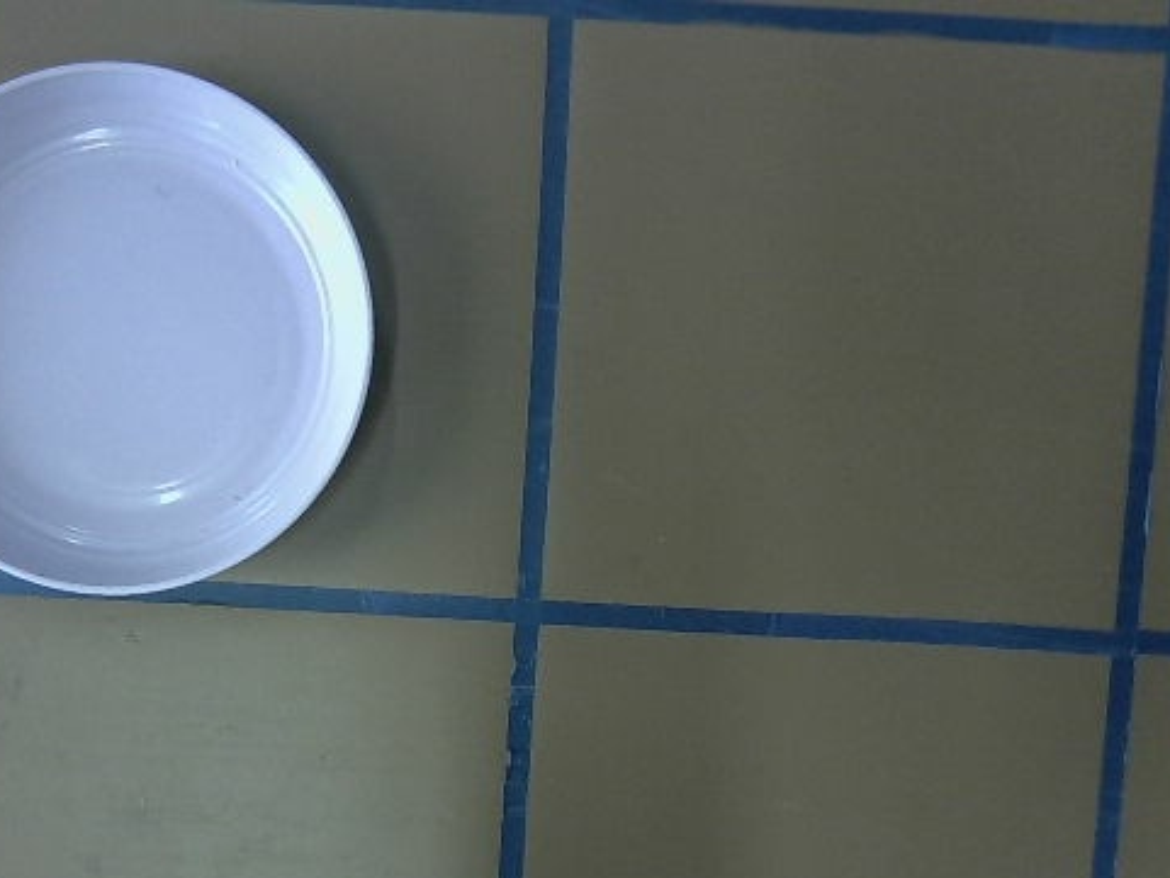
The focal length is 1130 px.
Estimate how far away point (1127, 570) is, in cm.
45.0
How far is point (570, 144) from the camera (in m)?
0.443
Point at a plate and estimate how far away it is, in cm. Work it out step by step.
Position in the image: (108, 327)
Endpoints: (110, 64), (110, 594)
Size in the image = 594 − 64 = 530 px
Real size ≈ 19.9 cm
Depth = focal length × real size / size in the image = 1130 × 19.9 / 530 = 42.4 cm
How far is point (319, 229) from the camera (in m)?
0.433
